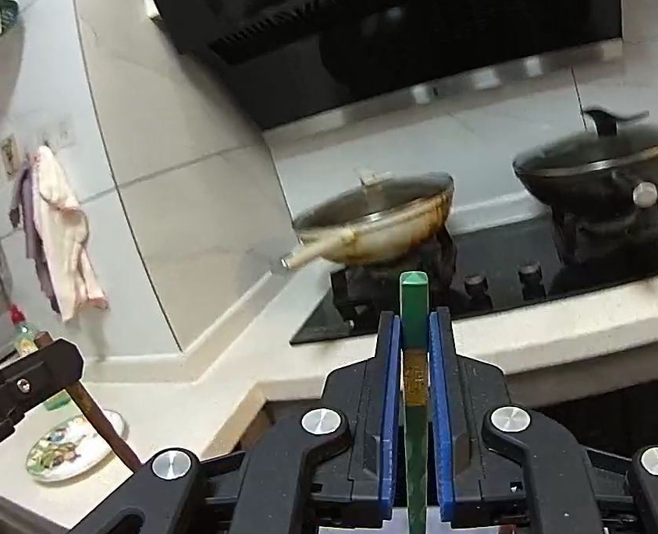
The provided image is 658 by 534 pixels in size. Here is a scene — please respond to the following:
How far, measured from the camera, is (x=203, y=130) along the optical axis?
39.41 inches

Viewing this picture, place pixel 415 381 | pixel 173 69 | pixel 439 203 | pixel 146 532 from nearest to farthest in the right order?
pixel 146 532 < pixel 415 381 < pixel 439 203 < pixel 173 69

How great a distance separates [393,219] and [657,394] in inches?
20.26

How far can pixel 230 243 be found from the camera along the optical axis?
1.034 meters

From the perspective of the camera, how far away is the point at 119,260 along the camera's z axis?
80.3 cm

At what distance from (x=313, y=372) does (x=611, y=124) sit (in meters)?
0.645

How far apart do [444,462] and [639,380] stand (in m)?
0.675

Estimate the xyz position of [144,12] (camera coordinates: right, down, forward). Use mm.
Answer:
(-396, -492, 833)

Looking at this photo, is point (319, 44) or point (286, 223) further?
point (286, 223)

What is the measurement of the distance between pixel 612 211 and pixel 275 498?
0.829 metres

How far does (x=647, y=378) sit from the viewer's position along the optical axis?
0.580 m

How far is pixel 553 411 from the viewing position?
2.121ft

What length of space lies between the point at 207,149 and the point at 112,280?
354mm

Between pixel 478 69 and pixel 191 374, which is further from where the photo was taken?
pixel 478 69

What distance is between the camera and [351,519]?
0.240 ft

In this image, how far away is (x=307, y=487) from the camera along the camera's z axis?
7.3 cm

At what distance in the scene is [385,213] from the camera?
809 millimetres

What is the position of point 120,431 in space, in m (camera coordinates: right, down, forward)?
(-0.342, 0.268, 0.698)

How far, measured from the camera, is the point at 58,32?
0.687m

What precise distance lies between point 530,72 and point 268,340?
0.795 m

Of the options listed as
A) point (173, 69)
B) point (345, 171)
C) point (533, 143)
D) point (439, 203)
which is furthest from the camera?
point (345, 171)

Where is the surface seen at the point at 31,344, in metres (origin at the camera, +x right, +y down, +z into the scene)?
(-0.613, 0.172, 0.847)

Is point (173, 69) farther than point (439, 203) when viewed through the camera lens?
Yes
